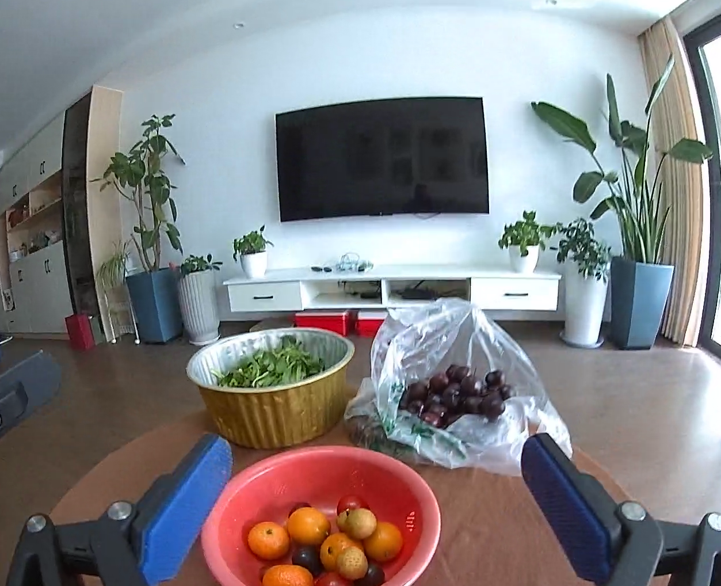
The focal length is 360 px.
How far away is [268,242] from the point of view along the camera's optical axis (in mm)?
2253

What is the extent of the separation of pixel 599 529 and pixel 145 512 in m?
0.11

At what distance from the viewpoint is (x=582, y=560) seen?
0.05 meters

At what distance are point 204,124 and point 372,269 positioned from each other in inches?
68.20

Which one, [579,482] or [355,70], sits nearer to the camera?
[579,482]

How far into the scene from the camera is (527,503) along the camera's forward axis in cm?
28.6

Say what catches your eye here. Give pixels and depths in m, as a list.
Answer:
- round pink plastic colander (321,474): 0.318 m

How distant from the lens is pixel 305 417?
415mm

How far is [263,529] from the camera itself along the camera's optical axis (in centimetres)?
24.7

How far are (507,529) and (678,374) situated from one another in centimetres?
193.4

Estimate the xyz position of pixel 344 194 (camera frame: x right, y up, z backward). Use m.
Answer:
(-0.104, 0.624, -2.183)

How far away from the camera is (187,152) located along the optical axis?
2.36 metres

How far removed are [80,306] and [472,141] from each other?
346.9 cm

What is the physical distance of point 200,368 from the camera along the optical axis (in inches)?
19.04

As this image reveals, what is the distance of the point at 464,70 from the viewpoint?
6.402 feet

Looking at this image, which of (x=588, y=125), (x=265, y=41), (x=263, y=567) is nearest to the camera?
(x=263, y=567)

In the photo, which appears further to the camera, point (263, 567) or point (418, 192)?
point (418, 192)

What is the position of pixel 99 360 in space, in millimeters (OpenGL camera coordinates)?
(-1971, -434, -2086)
